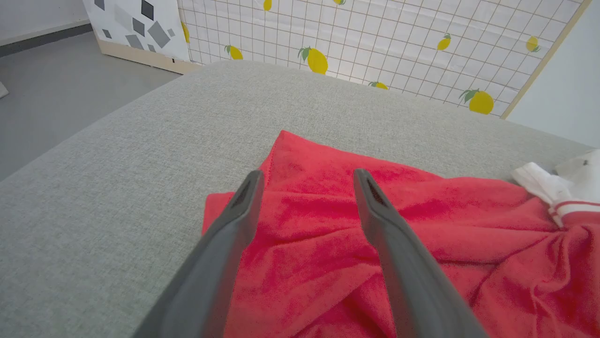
the spot at pixel 120,314 observed depth = 0.112 m
true distance the spot at pixel 120,314 to the spot at pixel 431,173 = 0.226 m
range to the spot at pixel 311,20 = 0.762 m
3D dist the spot at pixel 327,99 to the spot at pixel 283,187 = 0.175 m
the spot at pixel 291,291 → the spot at pixel 319,21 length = 0.837 m
the spot at pixel 291,291 z distance from camera = 0.115 m
